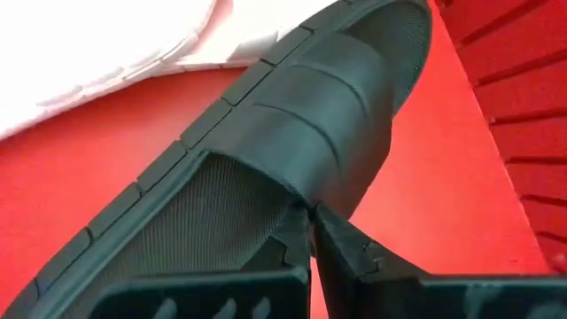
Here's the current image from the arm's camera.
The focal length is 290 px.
How far into the scene is pixel (283, 247), counting from the camera in m? No need to be exact. -> Looks like 0.07 m.
Answer this for the image: pixel (363, 15) closer to the camera than pixel (213, 84)? -> yep
Quick one: depth of pixel (39, 304) in m? No need to be exact. -> Roughly 0.10 m from the viewpoint.
Please tell me the depth of pixel (285, 66) as seen from the camera. Report lengths in m. No need to be exact. -> Estimated at 0.12 m.
Pixel (231, 19) or pixel (135, 193), which one's closer? -> Should be pixel (135, 193).
Q: distance between pixel (213, 84) and pixel (135, 193) in m? No need to be exact. -> 0.10 m or so.
Give me the direct distance from pixel (39, 304) to pixel (231, 19). Report lengths in m. No need to be exact. -> I'd say 0.16 m.
